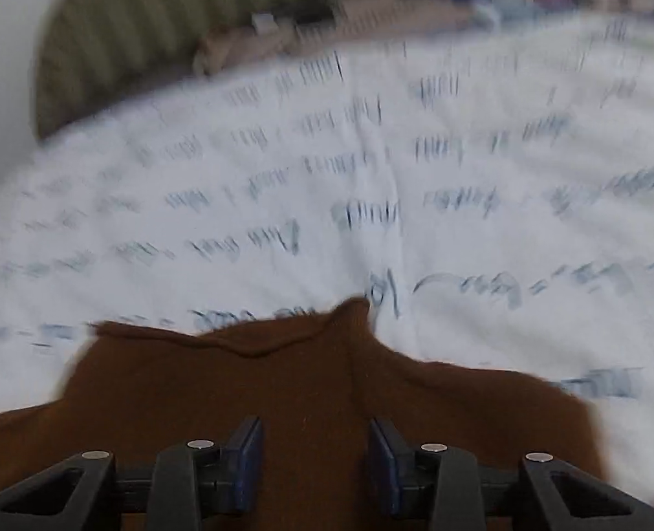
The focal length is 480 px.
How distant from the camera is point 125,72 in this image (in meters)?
0.907

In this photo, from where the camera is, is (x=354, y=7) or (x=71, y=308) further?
(x=354, y=7)

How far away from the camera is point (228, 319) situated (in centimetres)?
25.4

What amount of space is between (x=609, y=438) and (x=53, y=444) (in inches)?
9.46

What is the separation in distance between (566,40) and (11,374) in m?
0.562

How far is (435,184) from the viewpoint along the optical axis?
29.1 cm

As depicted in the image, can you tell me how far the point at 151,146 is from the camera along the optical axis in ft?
1.490

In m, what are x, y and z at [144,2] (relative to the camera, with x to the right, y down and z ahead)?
(-0.383, -0.570, 0.854)

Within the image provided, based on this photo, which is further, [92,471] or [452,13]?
[452,13]

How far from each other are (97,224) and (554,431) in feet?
1.242

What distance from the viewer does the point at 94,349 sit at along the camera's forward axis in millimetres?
244

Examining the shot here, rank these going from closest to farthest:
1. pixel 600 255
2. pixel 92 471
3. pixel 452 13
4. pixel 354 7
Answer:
pixel 92 471 < pixel 600 255 < pixel 452 13 < pixel 354 7

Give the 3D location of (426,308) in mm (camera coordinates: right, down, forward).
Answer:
(48, 20, 226)

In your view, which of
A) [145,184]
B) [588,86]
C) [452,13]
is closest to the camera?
[588,86]

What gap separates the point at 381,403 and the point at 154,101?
1.624 feet

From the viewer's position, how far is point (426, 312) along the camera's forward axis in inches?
8.81

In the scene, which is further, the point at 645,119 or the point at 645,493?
the point at 645,119

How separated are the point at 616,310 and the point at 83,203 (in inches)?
17.35

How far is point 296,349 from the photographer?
0.224 m

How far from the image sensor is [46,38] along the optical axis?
0.788 meters

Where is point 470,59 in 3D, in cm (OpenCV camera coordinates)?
(12.8, -18.9, 39.0)

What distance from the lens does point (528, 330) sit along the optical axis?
20.1cm

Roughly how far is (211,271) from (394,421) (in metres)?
0.160
